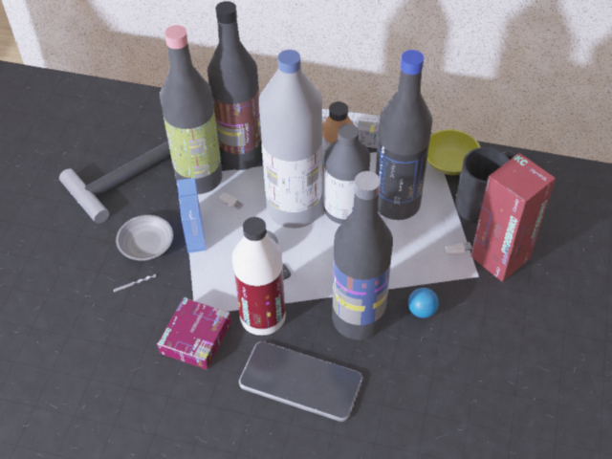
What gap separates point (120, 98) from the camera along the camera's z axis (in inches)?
61.78

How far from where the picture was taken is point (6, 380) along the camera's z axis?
48.46 inches

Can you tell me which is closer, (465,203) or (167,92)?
(167,92)

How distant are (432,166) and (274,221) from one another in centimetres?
27.0

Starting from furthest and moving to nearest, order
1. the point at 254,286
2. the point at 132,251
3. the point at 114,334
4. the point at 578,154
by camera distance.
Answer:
the point at 578,154
the point at 132,251
the point at 114,334
the point at 254,286

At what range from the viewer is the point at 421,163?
1.30 meters

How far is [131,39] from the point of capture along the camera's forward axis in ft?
6.30

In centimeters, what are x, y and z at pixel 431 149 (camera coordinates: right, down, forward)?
(20.8, -13.2, 147.0)

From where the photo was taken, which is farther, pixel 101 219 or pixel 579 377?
pixel 101 219

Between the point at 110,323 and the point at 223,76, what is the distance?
1.299 feet

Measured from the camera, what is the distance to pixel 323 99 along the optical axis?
6.294 feet

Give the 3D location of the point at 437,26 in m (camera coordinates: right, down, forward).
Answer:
(0.250, -0.387, 1.692)

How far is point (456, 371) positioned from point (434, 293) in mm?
116

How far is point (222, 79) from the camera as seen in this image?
1.31 metres

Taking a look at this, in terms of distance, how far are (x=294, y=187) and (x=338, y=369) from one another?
0.903ft

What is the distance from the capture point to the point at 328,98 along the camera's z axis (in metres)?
1.91

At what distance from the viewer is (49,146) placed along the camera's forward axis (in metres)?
1.50
